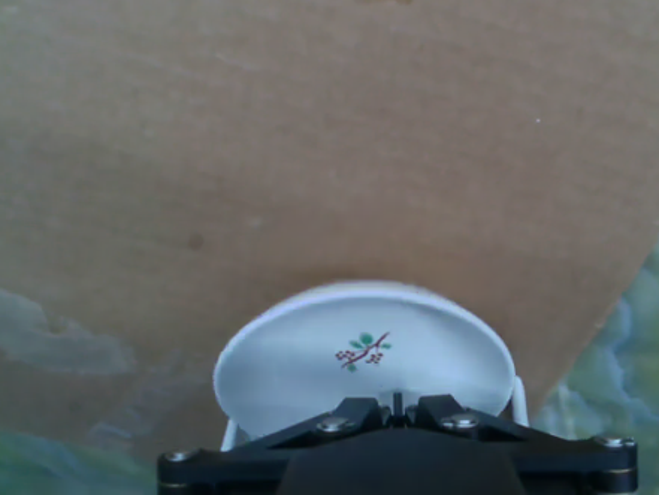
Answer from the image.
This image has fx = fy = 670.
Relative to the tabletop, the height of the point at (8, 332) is 0.0 centimetres.
